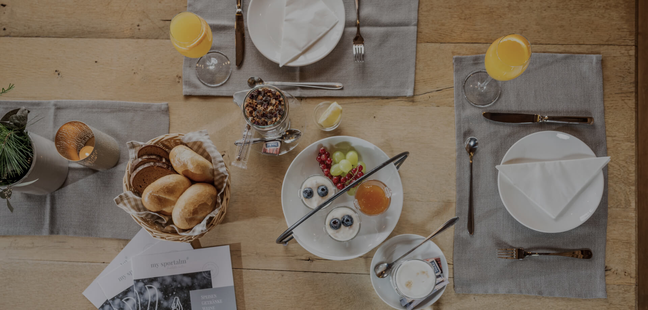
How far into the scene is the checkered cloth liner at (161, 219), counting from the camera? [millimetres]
713 mm
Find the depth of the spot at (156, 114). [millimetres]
809 mm
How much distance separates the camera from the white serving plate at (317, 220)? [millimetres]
758 mm
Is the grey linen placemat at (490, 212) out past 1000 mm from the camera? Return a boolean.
false
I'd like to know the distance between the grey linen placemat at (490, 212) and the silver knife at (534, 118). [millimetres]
197 mm
